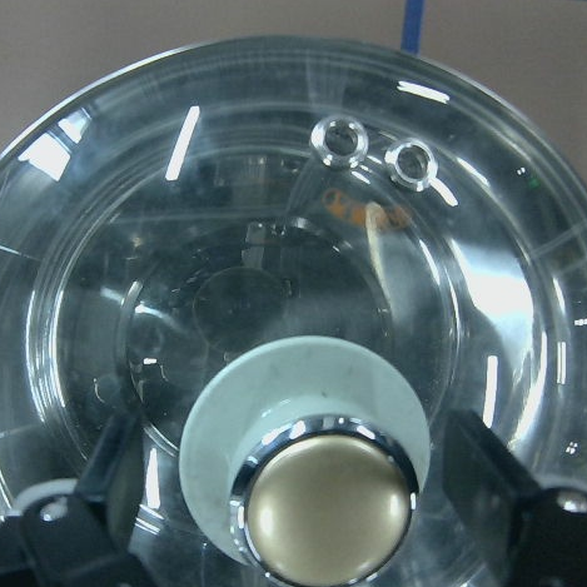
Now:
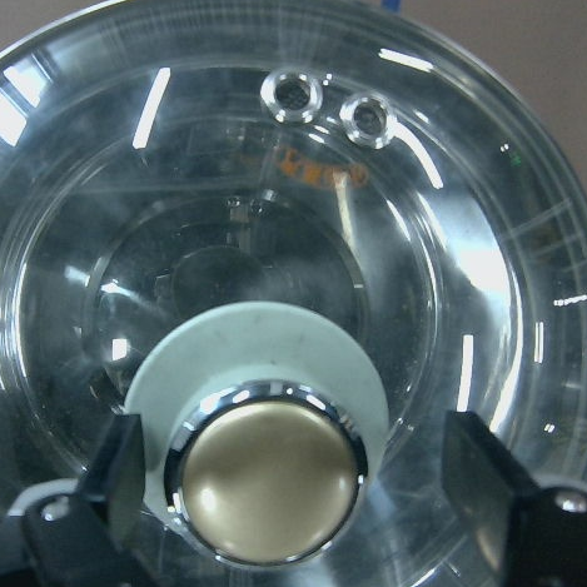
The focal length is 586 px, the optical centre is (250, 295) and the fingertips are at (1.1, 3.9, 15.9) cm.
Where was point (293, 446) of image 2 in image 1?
[351, 477]
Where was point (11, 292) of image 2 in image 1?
[50, 314]
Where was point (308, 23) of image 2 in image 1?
[335, 68]
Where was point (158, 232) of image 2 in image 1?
[189, 257]
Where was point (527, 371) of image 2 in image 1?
[549, 392]
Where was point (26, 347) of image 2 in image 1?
[62, 364]
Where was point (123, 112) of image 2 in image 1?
[158, 149]
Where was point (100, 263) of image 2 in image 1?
[134, 287]
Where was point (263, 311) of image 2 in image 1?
[314, 345]
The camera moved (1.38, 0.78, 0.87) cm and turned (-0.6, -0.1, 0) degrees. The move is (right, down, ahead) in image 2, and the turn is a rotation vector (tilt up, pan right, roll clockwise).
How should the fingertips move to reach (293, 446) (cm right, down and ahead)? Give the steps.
Same point in image 1: (351, 477)
Lens distortion: small
Without the rotation = (351, 477) rotated by (0.6, 0.1, 0) degrees = (352, 470)
Disparity in x = 352 - 293 = 59 px
Pixels from centre = 352 - 250 = 102 px
Depth = (focal length * move right - pixels from centre * move ahead) / disparity = (586 * 1.38 - 102 * 0.87) / 59 = (808.68 - 88.74) / 59 = 719.94 / 59 = 12.2 cm
Right of the camera = (x - centre x) * depth / focal length = (293 - 250) * 12.2 / 586 = 0.9 cm
Down from the camera = (y - centre y) * depth / focal length = (446 - 295) * 12.2 / 586 = 3.1 cm
Offset = (right, down, depth) - fingertips = (0.9, 3.1, 12.2) - (1.1, 3.9, 15.9) = (-0.2, -0.8, -3.7) cm
Between the fingers? maybe
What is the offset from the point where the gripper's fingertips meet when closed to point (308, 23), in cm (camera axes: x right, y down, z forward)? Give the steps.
Same point in image 1: (335, 68)
Lens distortion: small
Without the rotation = (335, 68) rotated by (0.6, 0.1, 0) degrees = (336, 61)
Disparity in y = 61 - 23 = 38 px
Pixels from centre = 61 - 295 = -234 px
Depth = (focal length * move down - pixels from centre * move ahead) / disparity = (586 * 0.78 - (-234) * 0.87) / 38 = (457.08 - (-203.58)) / 38 = 660.66 / 38 = 17.4 cm
Right of the camera = (x - centre x) * depth / focal length = (308 - 250) * 17.4 / 586 = 1.7 cm
Down from the camera = (y - centre y) * depth / focal length = (23 - 295) * 17.4 / 586 = -8.1 cm
Offset = (right, down, depth) - fingertips = (1.7, -8.1, 17.4) - (1.1, 3.9, 15.9) = (0.6, -12.0, 1.5) cm
Between the fingers? no
